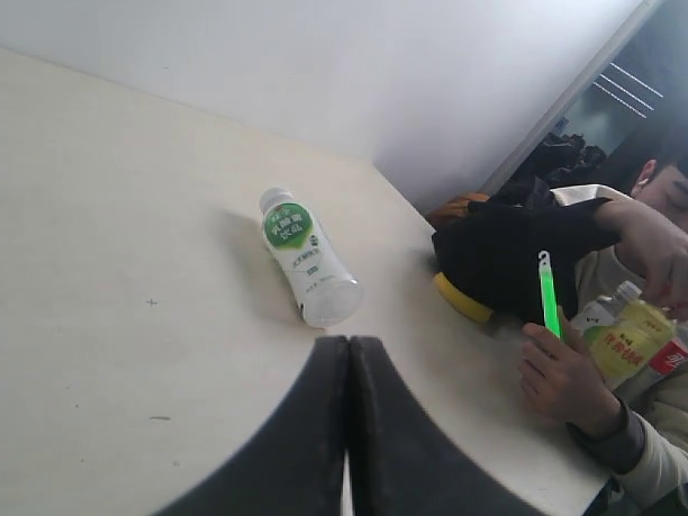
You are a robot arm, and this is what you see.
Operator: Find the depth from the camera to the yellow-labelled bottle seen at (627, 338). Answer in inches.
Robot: about 27.1 in
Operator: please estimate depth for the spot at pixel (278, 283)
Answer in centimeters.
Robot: about 57.4 cm
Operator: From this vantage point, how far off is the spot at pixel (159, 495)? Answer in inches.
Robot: about 12.8 in
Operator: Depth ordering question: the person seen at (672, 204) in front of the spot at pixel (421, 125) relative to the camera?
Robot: yes
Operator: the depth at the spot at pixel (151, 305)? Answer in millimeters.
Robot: about 436 mm
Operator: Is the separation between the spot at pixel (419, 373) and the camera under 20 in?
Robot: no
